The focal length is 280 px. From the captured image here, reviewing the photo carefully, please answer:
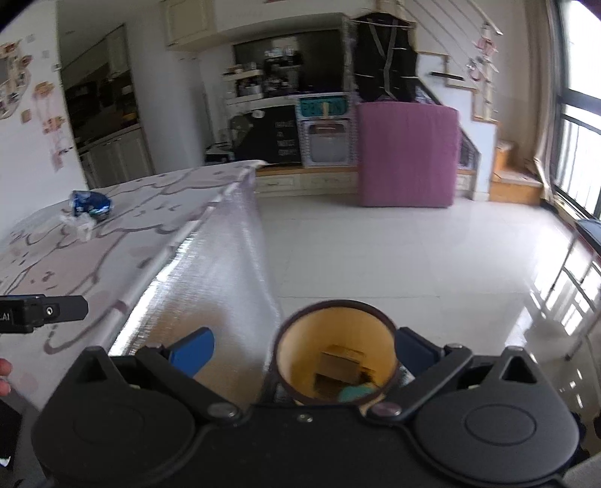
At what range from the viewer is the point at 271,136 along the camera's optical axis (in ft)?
6.880

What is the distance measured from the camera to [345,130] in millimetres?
1908

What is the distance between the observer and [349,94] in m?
1.731

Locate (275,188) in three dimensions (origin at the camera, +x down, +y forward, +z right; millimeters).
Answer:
(-605, 2285, -265)

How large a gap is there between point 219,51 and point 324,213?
73.07 inches

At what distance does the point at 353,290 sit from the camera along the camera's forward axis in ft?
4.452

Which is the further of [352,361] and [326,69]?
[326,69]

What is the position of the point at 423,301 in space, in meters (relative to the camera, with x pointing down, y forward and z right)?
(0.196, 1.238, 0.553)

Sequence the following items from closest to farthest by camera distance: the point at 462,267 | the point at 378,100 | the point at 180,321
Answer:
the point at 180,321
the point at 462,267
the point at 378,100

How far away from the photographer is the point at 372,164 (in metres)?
1.821

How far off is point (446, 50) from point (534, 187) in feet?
4.600

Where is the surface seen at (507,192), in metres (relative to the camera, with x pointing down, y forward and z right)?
(-0.590, 1.906, 1.728)

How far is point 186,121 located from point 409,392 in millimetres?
2630

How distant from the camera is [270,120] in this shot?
2019 mm

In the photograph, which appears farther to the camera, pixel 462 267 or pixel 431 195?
pixel 431 195

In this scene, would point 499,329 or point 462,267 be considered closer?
point 499,329

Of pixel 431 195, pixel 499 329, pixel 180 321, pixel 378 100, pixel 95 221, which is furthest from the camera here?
pixel 431 195

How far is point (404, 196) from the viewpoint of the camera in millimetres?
1915

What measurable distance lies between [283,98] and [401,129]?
3.014ft

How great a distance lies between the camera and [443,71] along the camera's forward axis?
1.480 metres

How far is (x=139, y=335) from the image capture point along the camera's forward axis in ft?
0.927

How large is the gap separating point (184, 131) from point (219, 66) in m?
0.725

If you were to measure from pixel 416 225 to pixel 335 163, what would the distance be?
800mm
